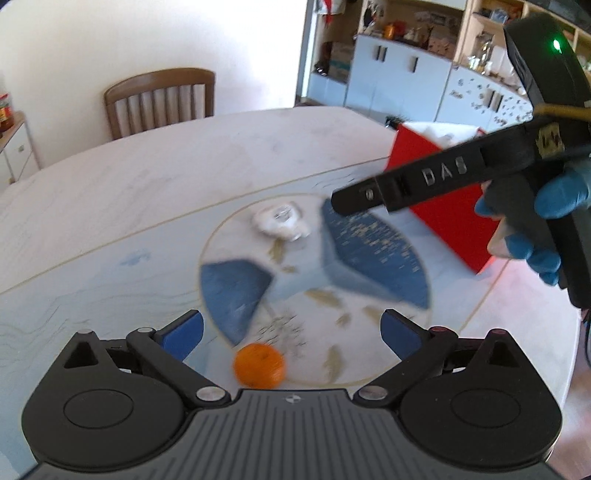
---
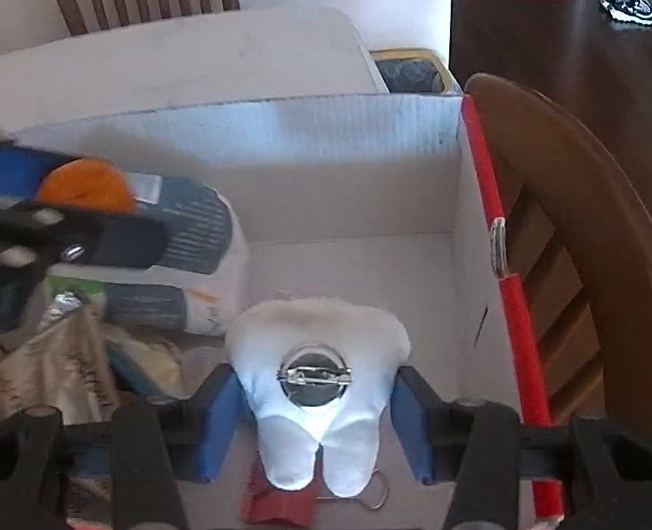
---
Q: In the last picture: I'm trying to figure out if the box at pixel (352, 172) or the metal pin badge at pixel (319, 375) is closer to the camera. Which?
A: the metal pin badge
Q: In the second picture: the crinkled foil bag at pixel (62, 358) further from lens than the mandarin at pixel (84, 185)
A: yes
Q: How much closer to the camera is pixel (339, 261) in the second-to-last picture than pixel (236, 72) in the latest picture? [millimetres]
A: 192 millimeters
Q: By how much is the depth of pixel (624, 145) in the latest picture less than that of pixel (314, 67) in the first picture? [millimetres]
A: 1139 millimeters
